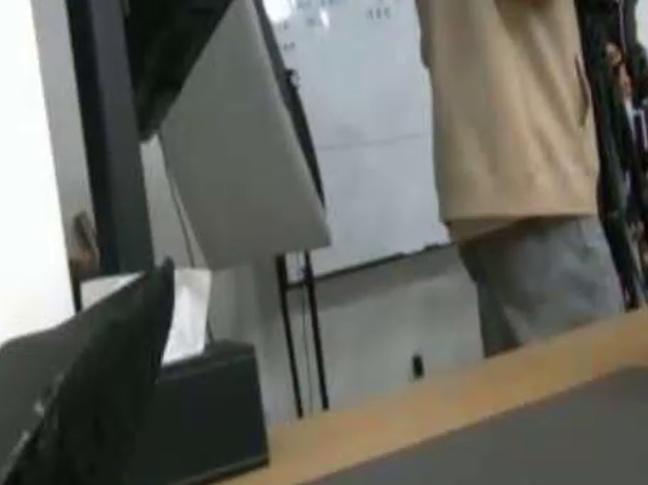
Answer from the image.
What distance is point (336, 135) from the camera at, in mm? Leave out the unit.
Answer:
3242
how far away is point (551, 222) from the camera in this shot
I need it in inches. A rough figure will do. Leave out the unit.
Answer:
52
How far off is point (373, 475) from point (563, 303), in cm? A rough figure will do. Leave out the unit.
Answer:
87
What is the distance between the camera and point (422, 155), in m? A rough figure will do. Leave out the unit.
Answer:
3.34
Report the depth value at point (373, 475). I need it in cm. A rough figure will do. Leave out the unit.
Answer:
58
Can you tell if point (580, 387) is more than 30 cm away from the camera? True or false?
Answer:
True.
